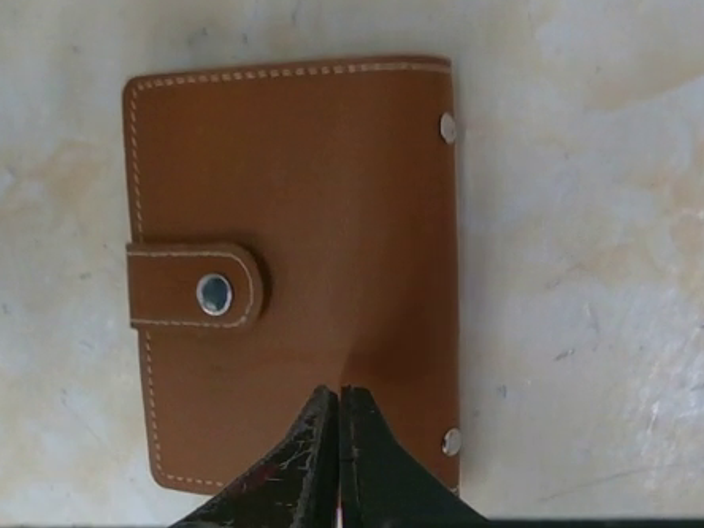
From this vantage point, how far off is pixel [94, 348]?
A. 195 mm B. 112 mm
=> A.
At what distance from the camera does pixel [524, 148] appear?
A. 162 mm B. 113 mm C. 233 mm
=> A.
Is pixel [308, 411] in excess of 260 mm from the lens?
A. No B. Yes
=> A.
Which of pixel [3, 286] and pixel [568, 428] is at the front, depth-wise?
A. pixel [3, 286] B. pixel [568, 428]
=> B.
Looking at this photo, what's the depth of pixel [216, 397]?
A. 90 mm B. 171 mm
=> B.
What's the distance to pixel [56, 493] from the camera position?
A. 425 mm B. 203 mm
=> B.
